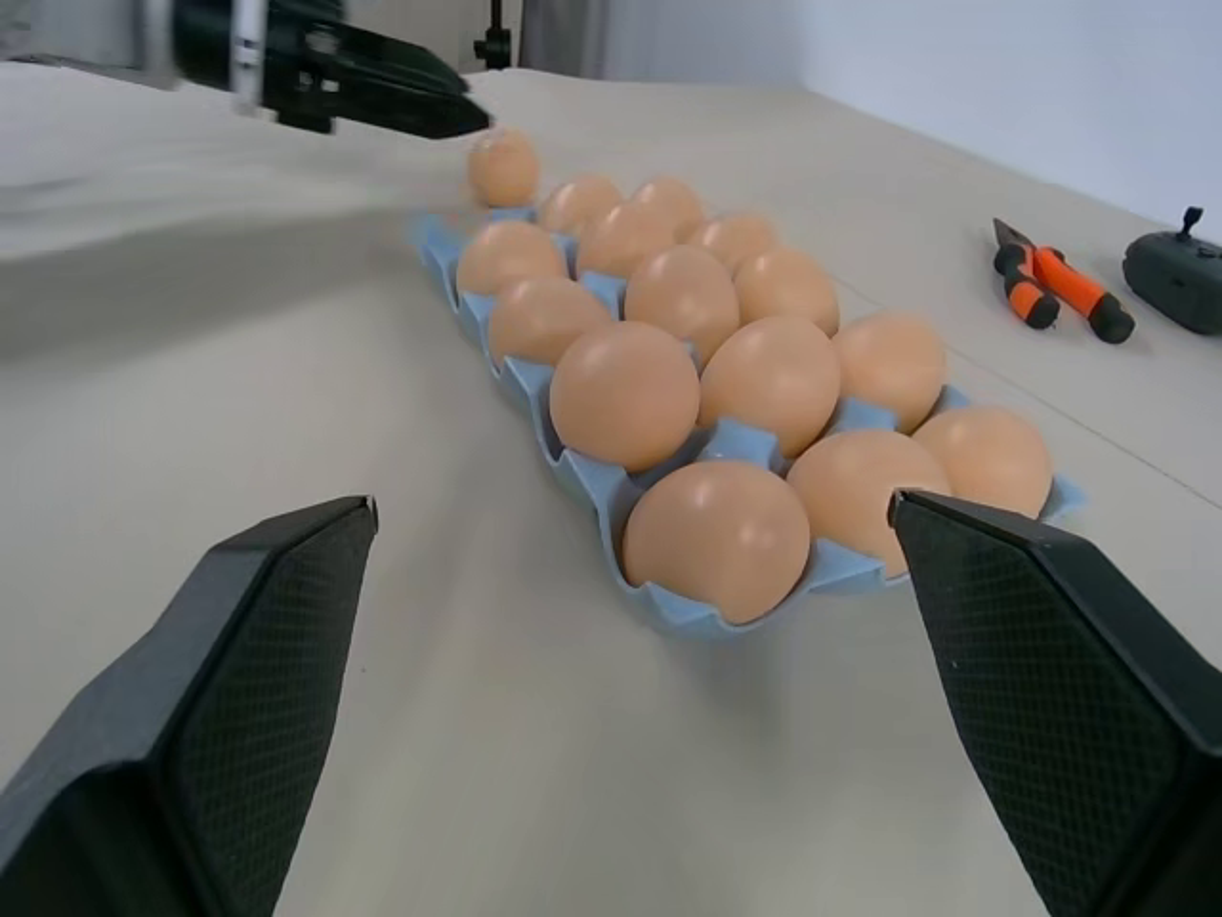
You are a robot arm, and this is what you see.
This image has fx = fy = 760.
breadth of the egg at column 718, row 533: 4 centimeters
viewer distance to the egg at column 718, row 533: 18 centimeters
